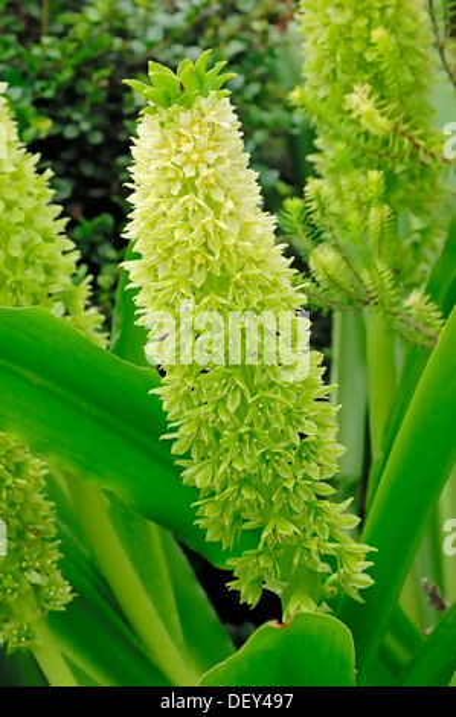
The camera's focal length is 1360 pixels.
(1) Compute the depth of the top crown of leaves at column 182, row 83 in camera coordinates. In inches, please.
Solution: 26.8 in or so.
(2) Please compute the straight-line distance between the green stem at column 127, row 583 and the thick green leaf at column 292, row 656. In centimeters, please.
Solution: My estimate is 23.9 cm.
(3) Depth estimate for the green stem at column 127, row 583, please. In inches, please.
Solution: Looks like 37.5 in.
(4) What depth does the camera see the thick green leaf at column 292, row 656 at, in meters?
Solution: Roughly 0.737 m from the viewpoint.
